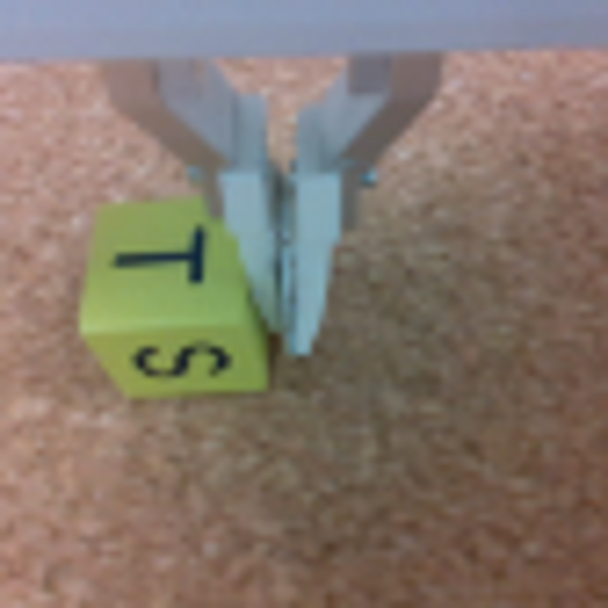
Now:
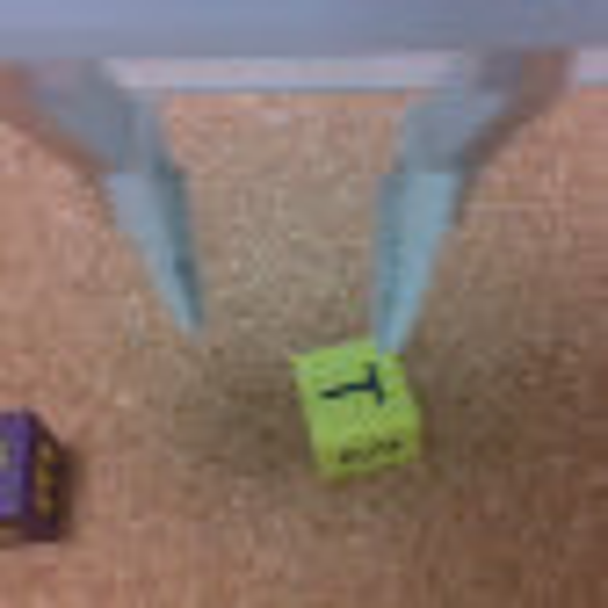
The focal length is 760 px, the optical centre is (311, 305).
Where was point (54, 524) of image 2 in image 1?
out of view
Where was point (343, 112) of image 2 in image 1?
out of view
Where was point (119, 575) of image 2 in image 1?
out of view
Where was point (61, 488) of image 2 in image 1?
out of view
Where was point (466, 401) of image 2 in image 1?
out of view
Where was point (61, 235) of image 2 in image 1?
out of view
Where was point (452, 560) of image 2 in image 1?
out of view
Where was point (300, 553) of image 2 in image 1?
out of view
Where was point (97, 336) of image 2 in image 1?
out of view
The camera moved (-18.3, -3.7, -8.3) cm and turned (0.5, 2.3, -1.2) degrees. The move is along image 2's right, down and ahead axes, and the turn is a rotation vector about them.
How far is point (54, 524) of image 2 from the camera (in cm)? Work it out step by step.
In image 1: out of view, so can't triangulate
Estimated depth: about 26.9 cm
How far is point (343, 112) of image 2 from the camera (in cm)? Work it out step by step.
In image 1: out of view, so can't triangulate
Estimated depth: about 36.4 cm
